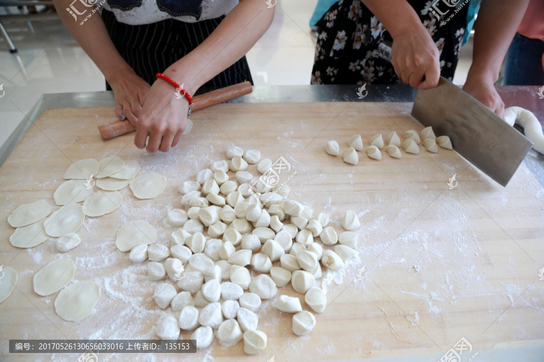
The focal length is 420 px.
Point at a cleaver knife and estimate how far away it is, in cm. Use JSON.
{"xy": [469, 128], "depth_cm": 66.7}
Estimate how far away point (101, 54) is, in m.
0.730
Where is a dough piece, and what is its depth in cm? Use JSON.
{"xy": [77, 300], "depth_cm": 50.6}
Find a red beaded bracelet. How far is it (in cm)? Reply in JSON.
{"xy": [178, 90], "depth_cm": 63.1}
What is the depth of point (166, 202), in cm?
61.8
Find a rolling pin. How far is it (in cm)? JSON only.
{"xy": [196, 105], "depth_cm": 74.9}
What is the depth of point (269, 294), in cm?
51.7
